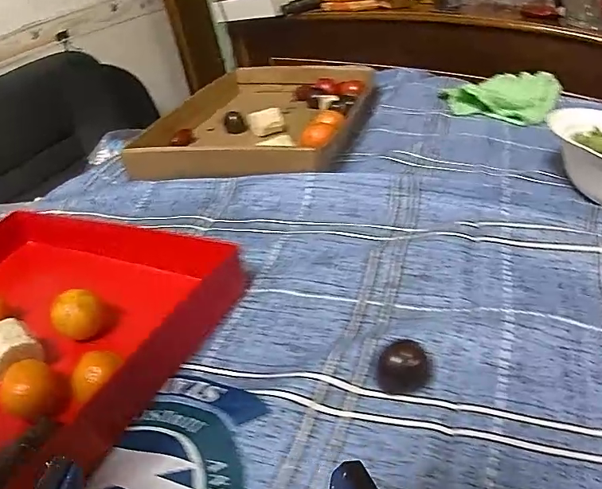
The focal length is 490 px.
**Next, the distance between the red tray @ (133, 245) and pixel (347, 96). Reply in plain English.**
A string stretched from the red tray @ (133, 245) to pixel (347, 96) would measure 0.341 metres.

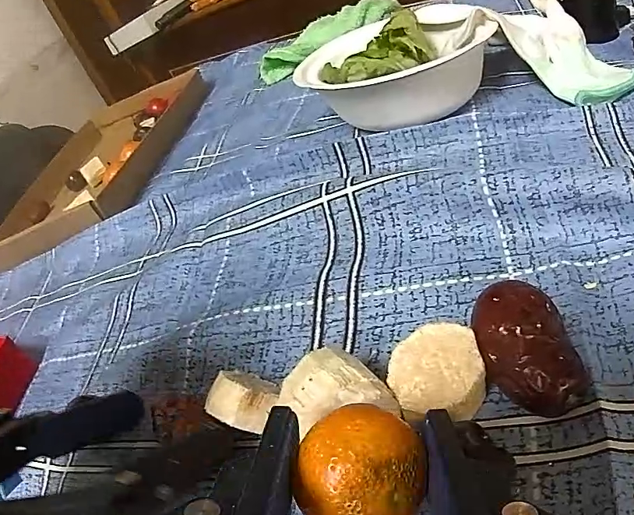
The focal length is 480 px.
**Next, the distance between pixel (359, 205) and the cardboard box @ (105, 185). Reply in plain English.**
A string stretched from pixel (359, 205) to the cardboard box @ (105, 185) would measure 0.289 metres.

